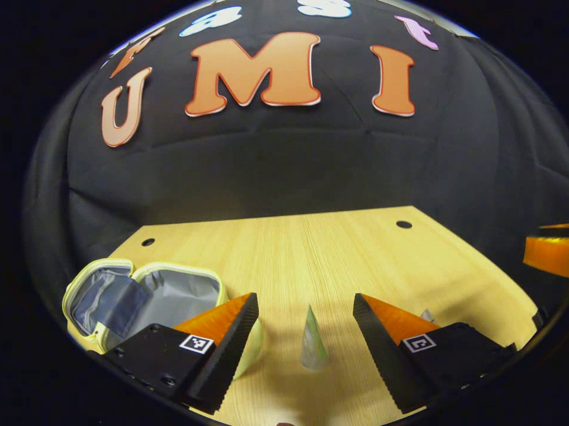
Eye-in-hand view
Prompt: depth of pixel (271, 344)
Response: 22.5 cm.

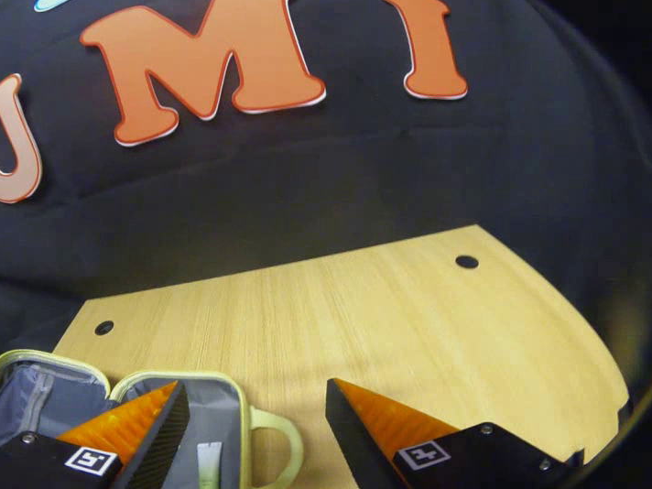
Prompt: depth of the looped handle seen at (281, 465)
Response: 26.4 cm.

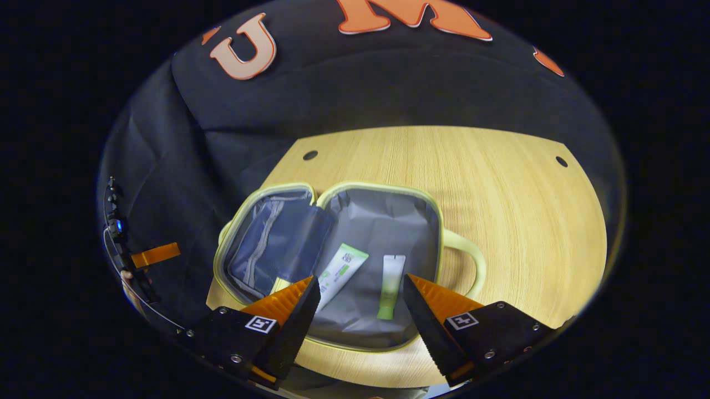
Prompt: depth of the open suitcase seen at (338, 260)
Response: 28.9 cm.

